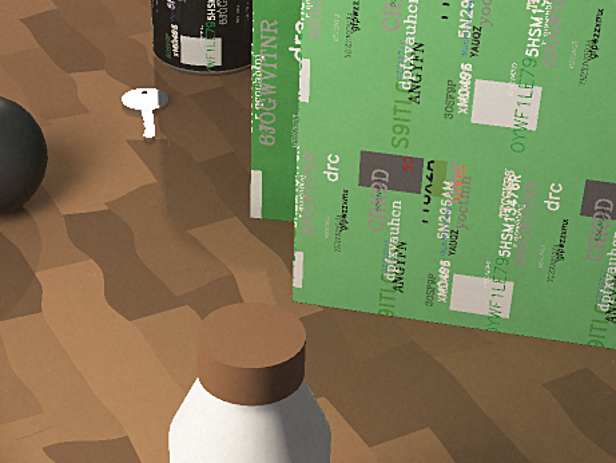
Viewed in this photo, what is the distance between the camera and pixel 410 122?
1.718 feet

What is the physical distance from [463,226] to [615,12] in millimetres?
108

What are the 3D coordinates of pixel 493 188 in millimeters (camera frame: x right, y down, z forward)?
(74, -17, 531)

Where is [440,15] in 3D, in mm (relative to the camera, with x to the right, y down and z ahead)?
(49, -80, 498)

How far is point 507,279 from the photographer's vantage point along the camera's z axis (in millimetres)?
552

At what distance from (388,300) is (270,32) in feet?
0.418

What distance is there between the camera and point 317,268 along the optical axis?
569 millimetres

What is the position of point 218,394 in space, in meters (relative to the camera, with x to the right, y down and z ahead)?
(-0.024, 0.044, 0.361)

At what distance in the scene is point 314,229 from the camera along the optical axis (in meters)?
0.559

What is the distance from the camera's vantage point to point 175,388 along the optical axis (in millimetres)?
529

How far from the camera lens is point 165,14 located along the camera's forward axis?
75.2 centimetres

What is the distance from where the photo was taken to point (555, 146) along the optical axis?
0.516 m

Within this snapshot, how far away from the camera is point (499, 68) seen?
50.4 cm

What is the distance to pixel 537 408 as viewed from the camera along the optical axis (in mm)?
526
